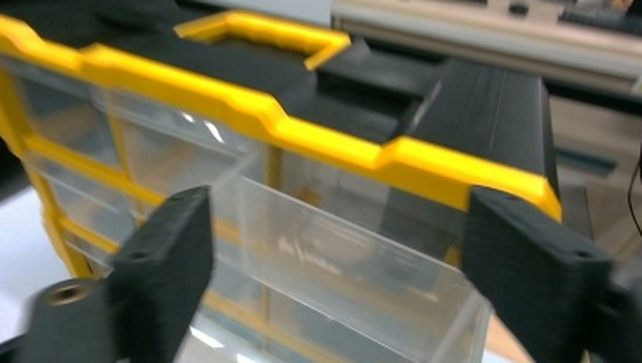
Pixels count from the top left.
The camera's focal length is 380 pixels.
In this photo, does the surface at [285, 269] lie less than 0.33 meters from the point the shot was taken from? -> Yep
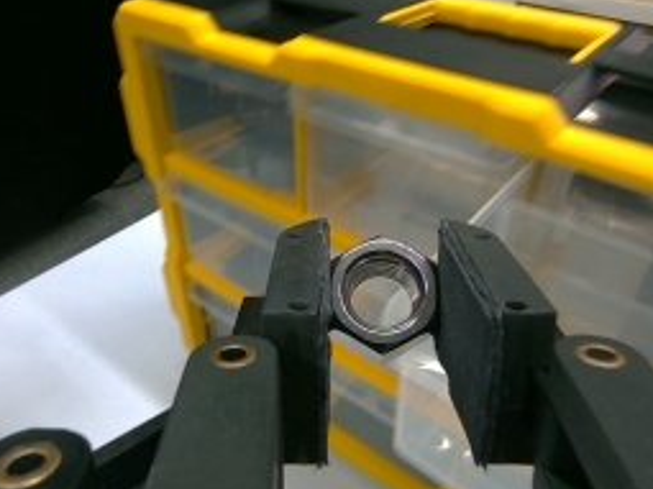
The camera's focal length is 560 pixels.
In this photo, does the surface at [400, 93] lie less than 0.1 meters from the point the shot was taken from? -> Nope
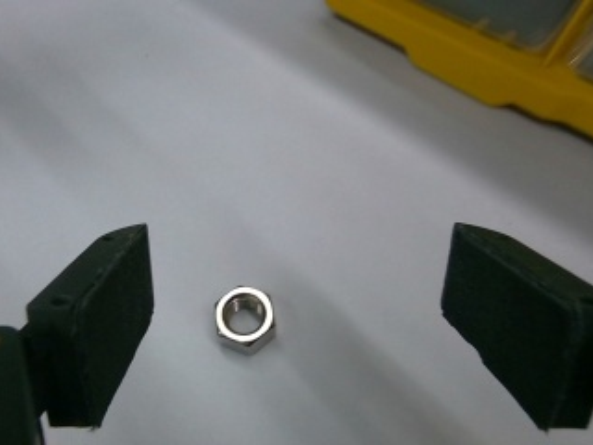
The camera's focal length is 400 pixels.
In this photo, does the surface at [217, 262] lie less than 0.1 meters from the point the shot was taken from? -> Nope
